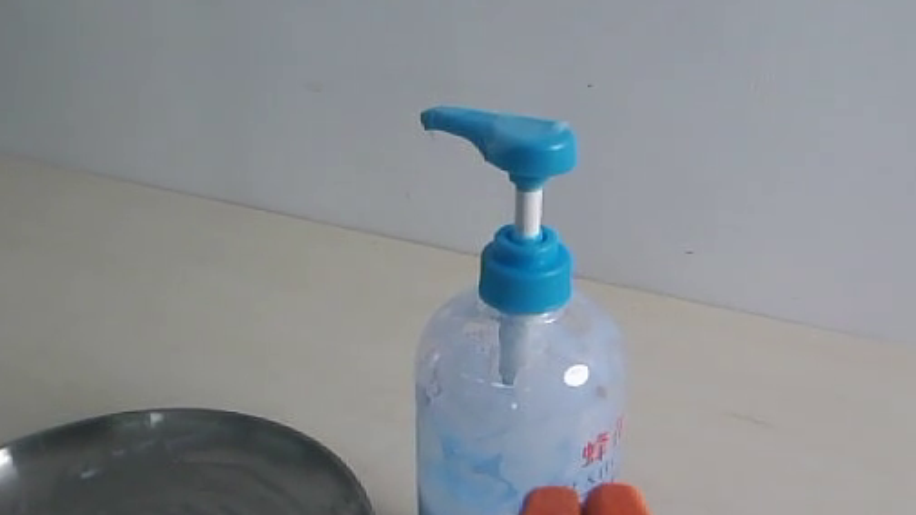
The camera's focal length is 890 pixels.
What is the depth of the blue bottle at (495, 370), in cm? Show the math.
Actual size ≈ 8.2 cm
Opposite edges: (416, 370), (623, 370)
Apparent size = 623 - 416 = 207 px
Depth = focal length * actual size / apparent size = 890 * 8.2 / 207 = 35.3 cm
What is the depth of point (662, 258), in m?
0.72
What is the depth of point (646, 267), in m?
0.73
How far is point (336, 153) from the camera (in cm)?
77.2
